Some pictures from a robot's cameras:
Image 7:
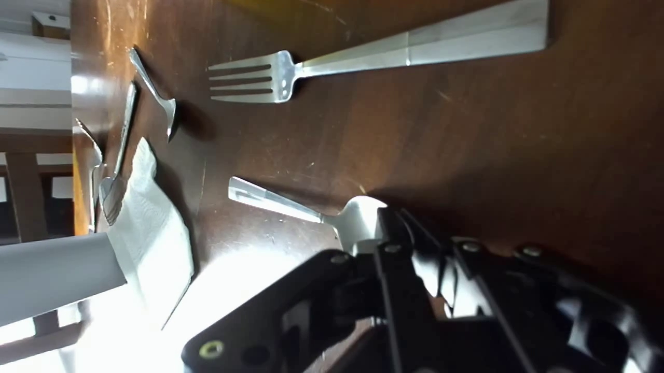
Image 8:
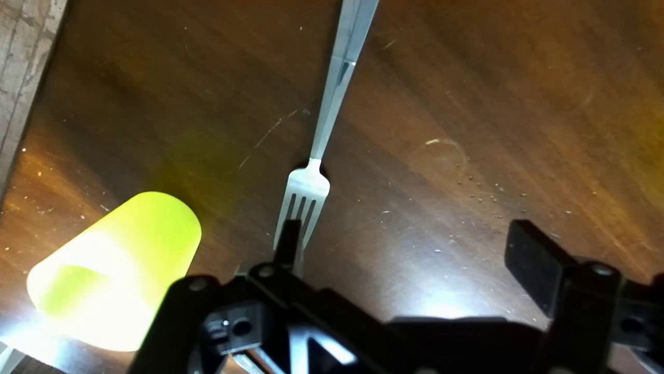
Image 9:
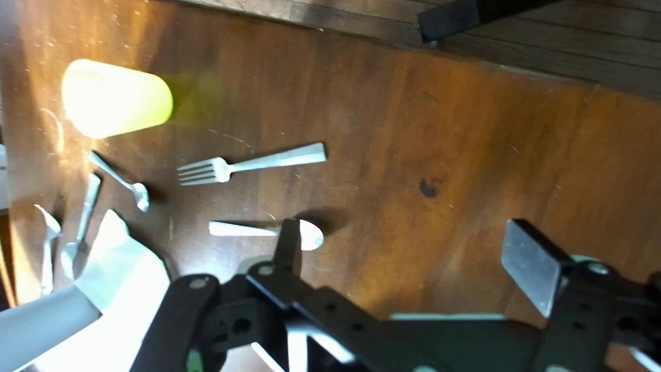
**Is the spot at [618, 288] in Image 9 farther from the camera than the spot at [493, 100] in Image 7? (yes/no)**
no

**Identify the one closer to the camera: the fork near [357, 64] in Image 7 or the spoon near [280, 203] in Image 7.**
the fork

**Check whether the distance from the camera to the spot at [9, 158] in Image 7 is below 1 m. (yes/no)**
yes

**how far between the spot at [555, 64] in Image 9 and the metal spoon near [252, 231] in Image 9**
0.945 m

